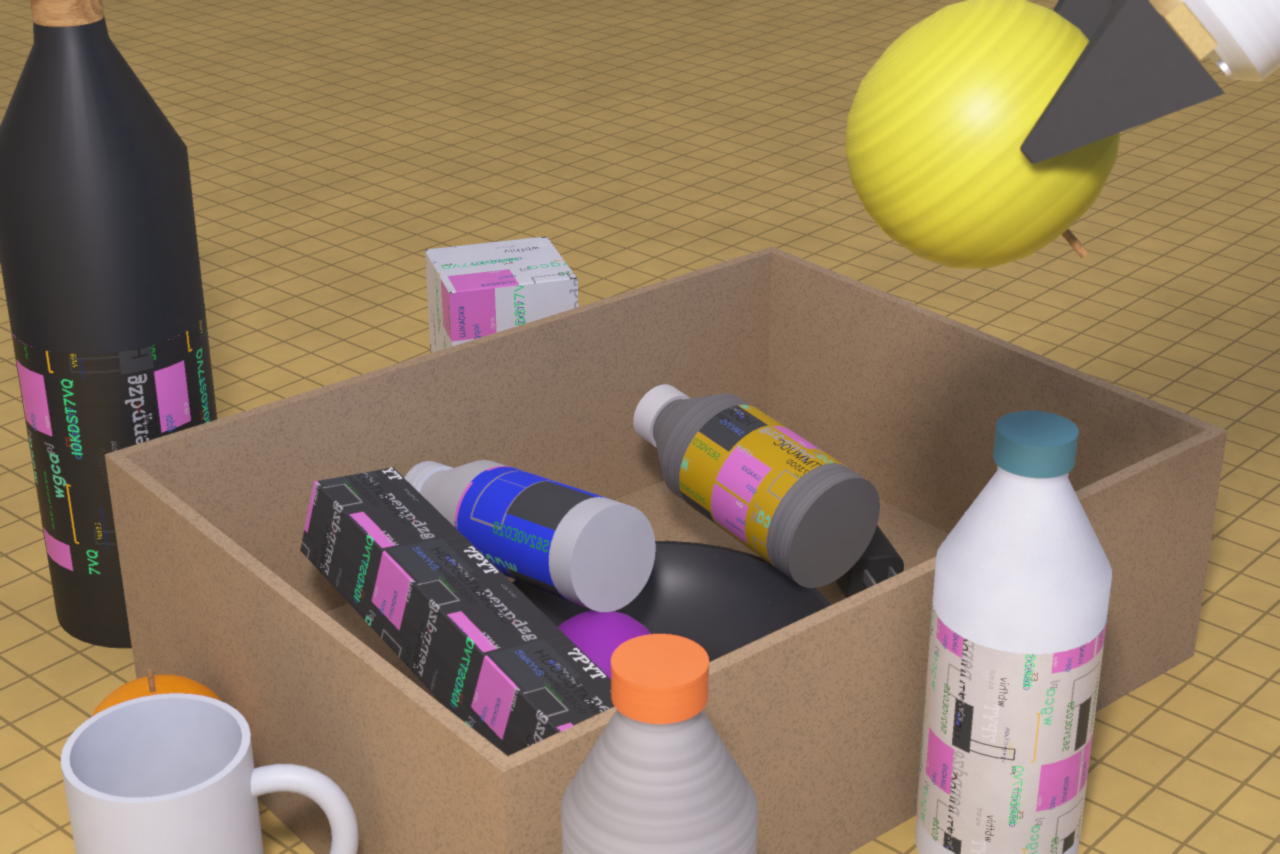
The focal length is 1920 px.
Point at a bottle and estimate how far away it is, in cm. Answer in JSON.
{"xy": [1014, 656], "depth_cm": 71.2}
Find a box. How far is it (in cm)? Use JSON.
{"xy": [449, 611], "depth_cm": 77.7}
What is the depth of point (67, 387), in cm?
86.4
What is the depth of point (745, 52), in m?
1.883
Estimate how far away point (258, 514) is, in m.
0.901
